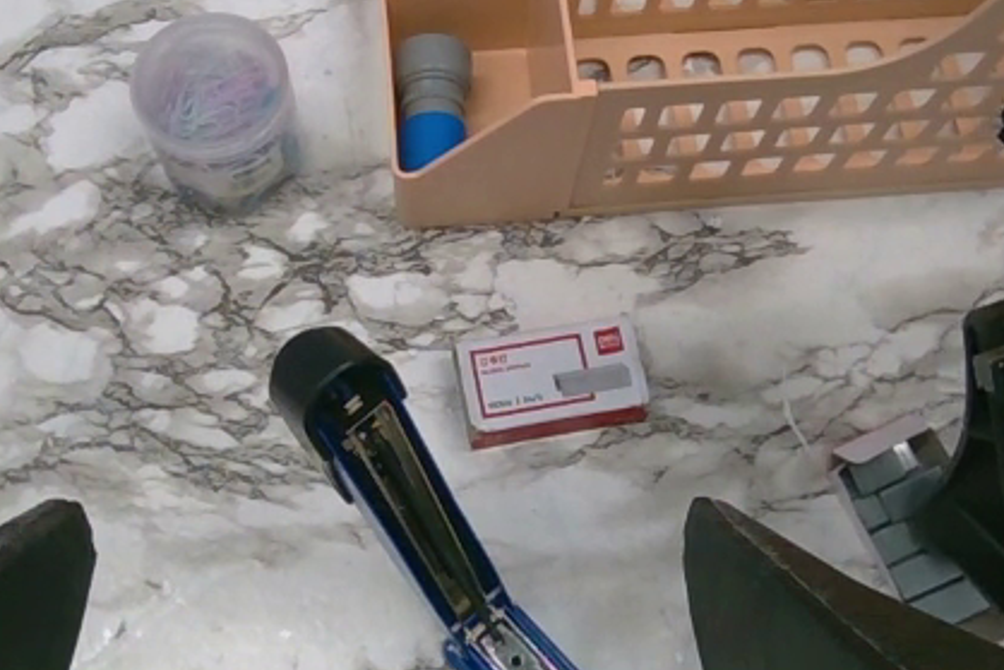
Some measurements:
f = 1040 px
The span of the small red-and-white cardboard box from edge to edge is 4.0 centimetres.
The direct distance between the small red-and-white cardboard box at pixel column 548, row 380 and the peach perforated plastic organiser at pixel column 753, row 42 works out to 18.2 centimetres.
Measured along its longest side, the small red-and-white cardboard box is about 6.7 centimetres.
